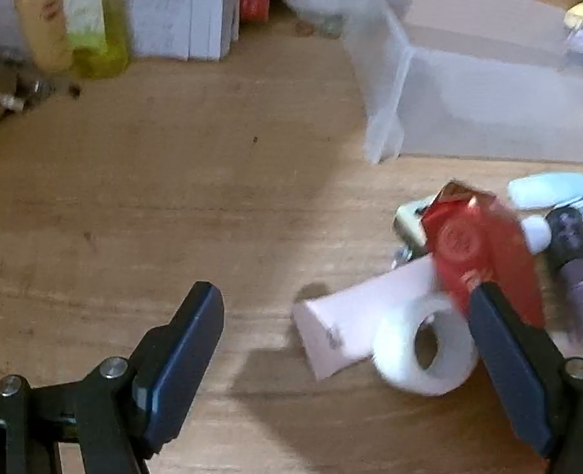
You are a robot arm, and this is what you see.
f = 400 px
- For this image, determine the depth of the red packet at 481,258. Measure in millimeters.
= 133
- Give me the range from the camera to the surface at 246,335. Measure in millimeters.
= 168
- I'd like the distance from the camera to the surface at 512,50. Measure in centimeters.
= 32.4
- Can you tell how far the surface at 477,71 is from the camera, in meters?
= 0.179
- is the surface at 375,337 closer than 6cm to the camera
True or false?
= false
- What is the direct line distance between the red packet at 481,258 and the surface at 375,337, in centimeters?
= 4.8
